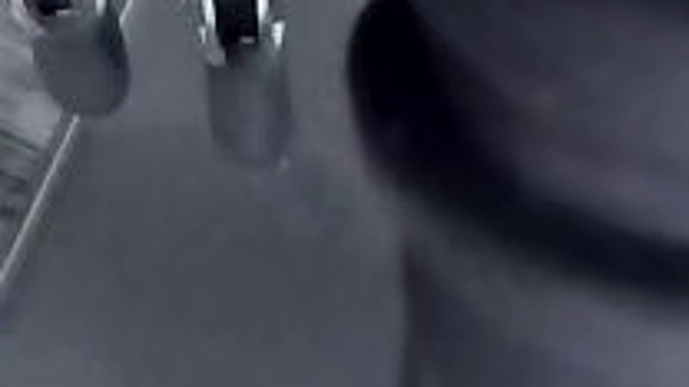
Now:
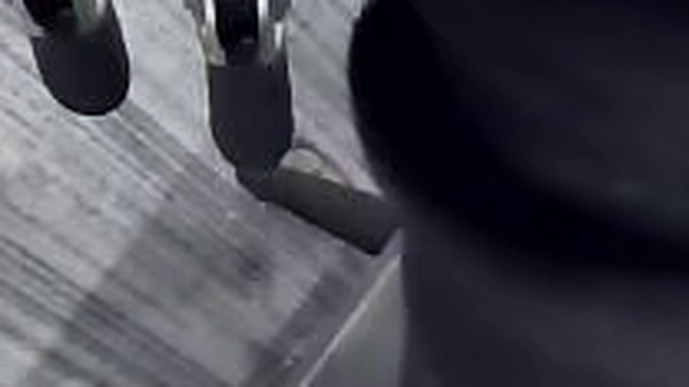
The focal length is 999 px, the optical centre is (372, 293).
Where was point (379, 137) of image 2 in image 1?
on the gripper
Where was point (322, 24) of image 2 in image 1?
out of view
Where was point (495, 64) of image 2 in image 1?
on the gripper
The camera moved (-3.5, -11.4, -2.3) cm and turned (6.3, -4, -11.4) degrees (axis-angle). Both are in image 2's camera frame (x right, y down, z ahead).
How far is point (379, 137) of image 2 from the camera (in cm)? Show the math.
Same point in image 1: it moves with the camera, so can't triangulate
Estimated depth ≈ 7.3 cm
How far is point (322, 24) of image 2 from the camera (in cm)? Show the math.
Same point in image 1: out of view, so can't triangulate
Estimated depth ≈ 67.9 cm
